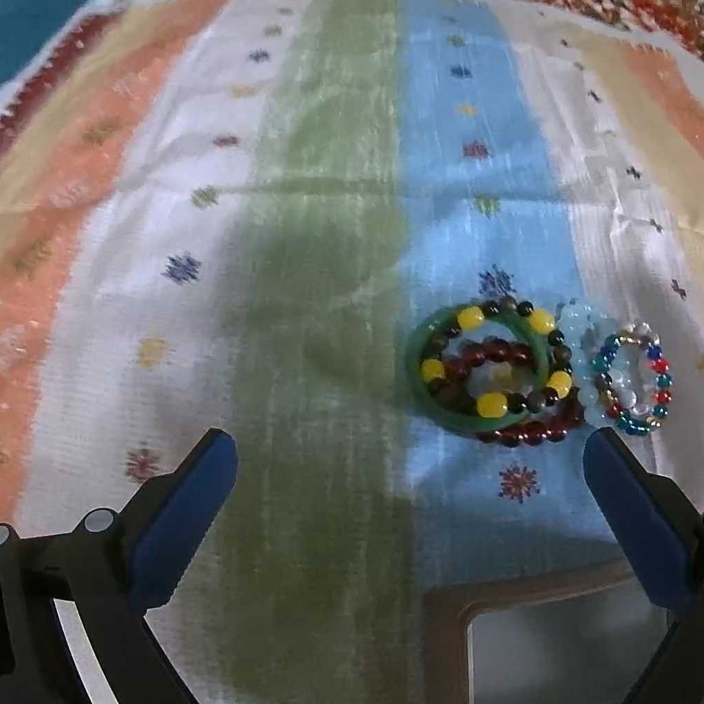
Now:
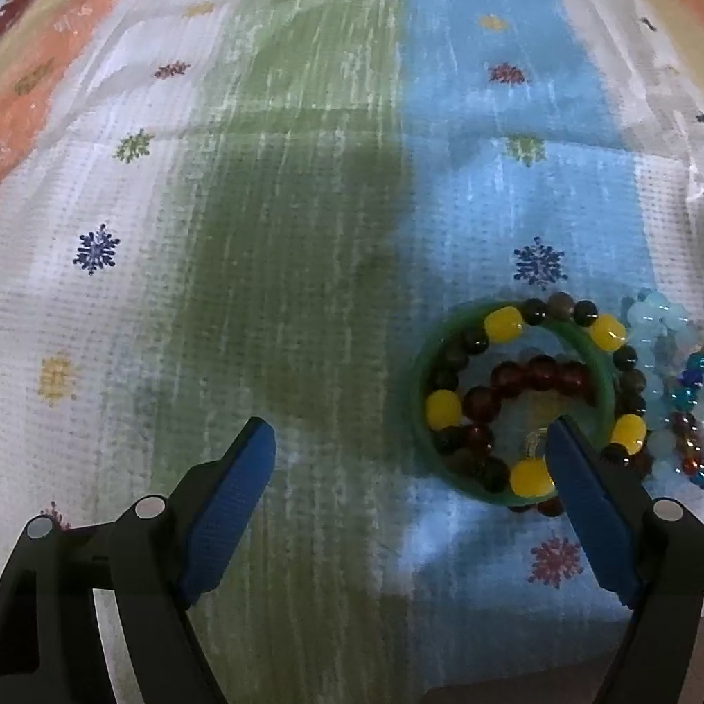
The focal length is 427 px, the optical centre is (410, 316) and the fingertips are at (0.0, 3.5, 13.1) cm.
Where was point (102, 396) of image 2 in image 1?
[193, 363]
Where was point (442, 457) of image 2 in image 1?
[433, 398]
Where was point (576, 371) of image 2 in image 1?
[523, 350]
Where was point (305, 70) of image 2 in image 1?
[331, 148]
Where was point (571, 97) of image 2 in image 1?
[523, 165]
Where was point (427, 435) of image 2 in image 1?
[423, 387]
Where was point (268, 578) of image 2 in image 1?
[314, 486]
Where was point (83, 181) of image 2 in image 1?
[166, 218]
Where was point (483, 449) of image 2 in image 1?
[459, 392]
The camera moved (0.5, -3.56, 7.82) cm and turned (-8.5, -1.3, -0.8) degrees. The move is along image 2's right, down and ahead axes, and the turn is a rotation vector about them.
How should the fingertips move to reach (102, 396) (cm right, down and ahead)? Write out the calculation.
Match in image 1: (193, 363)
Lens distortion: too large to triangulate
Estimated depth ≈ 12.5 cm
Right of the camera ≈ -11.4 cm
Down from the camera ≈ 2.9 cm
Offset = (right, down, depth) - fingertips = (-11.4, 2.9, 12.5) - (0.0, 3.5, 13.1) = (-11.4, -0.6, -0.6) cm
Would closing now pinch that exact spot? no
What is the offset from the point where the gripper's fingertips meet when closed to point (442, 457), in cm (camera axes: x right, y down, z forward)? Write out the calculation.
Match in image 1: (433, 398)
Lens distortion: small
Corrected for the turn = (433, 398) rotated by (8.5, 1.3, 0.8) degrees = (442, 334)
Disparity in y = 334 - 457 = -123 px
Pixels from centre = 334 - 316 = 18 px
Depth = (focal length · move down - pixels from centre · move ahead) / disparity = (427 · (-3.56) - 18 · 7.82) / (-123) = (-1520.12 - 140.76) / (-123) = -1660.88 / (-123) = 13.5 cm
Right of the camera ≈ 1.0 cm
Down from the camera ≈ 4.7 cm
Offset = (right, down, depth) - fingertips = (1.0, 4.7, 13.5) - (0.0, 3.5, 13.1) = (1.0, 1.2, 0.4) cm
Would closing now pinch that exact spot? maybe
